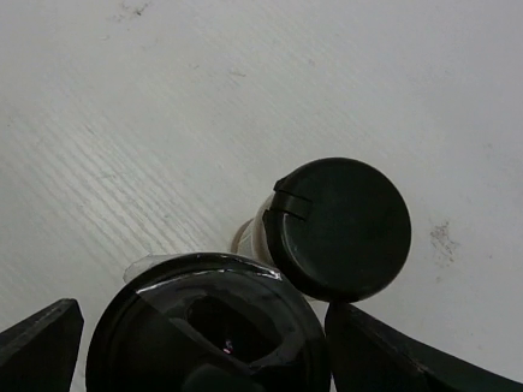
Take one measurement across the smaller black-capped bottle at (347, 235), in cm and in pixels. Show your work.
Real size ≈ 4.0 cm
Endpoints: (273, 190), (400, 267)
Apparent size = √((400 - 273)² + (267 - 190)²) = 149 px
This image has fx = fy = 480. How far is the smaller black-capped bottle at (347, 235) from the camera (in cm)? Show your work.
Distance = focal length · real size / apparent size = 480 · 4.0 / 149 = 12.9 cm
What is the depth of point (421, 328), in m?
0.23
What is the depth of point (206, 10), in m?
0.24
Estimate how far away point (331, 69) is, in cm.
24.3
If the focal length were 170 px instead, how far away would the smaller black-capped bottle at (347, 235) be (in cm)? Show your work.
Distance = focal length · real size / apparent size = 170 · 4.0 / 149 = 4.6 cm
